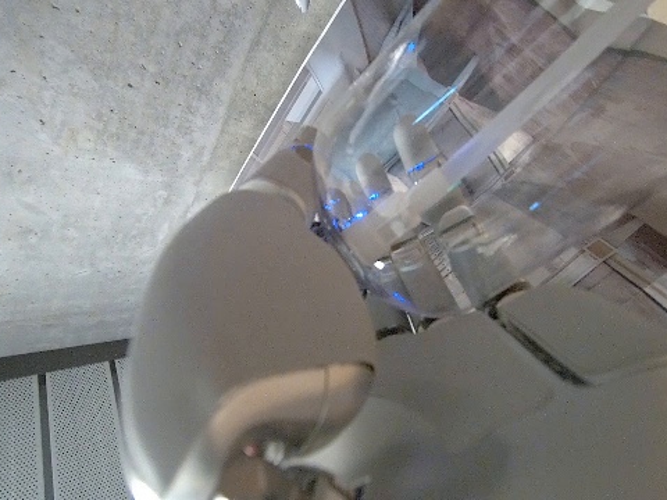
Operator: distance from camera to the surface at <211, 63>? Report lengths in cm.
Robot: 78 cm.
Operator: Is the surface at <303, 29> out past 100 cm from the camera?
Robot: Nope.
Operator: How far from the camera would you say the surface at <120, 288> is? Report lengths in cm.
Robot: 110 cm.
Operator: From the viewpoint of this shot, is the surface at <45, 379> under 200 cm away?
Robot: Yep.
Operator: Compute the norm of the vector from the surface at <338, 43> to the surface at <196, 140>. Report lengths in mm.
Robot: 452 mm.
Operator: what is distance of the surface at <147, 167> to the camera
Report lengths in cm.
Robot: 87 cm.
